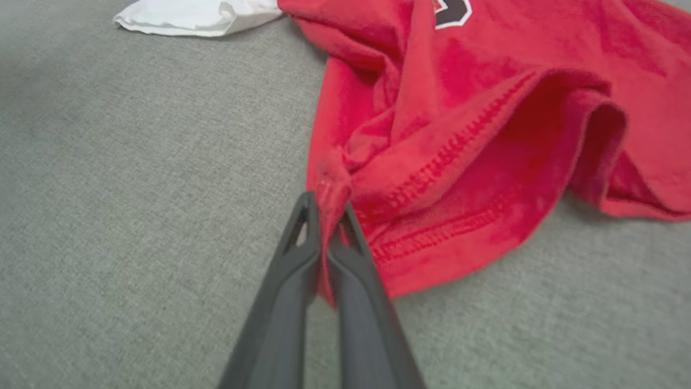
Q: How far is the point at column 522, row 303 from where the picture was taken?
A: Roughly 0.114 m.
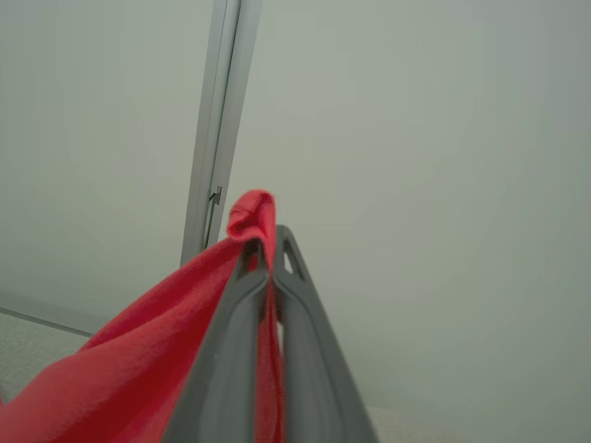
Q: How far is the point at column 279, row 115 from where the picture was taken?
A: Roughly 0.468 m.
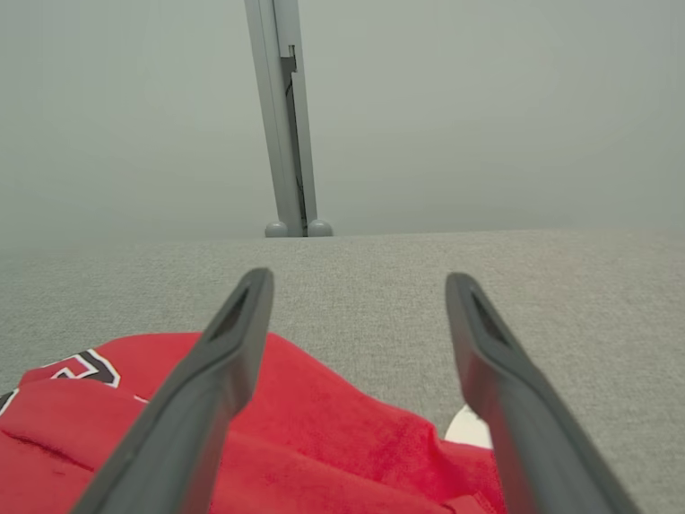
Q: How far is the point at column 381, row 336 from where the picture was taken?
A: Roughly 0.265 m.
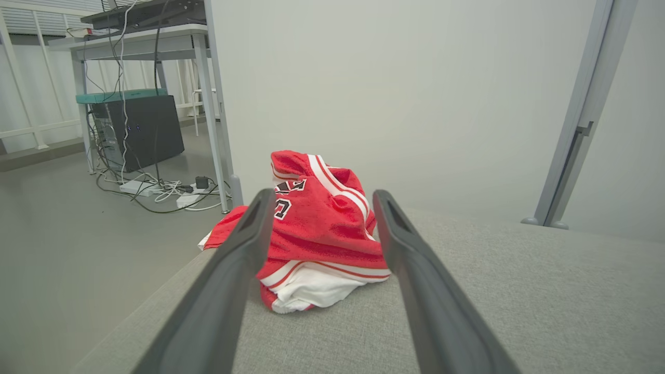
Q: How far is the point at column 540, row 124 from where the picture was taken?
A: Roughly 0.592 m.
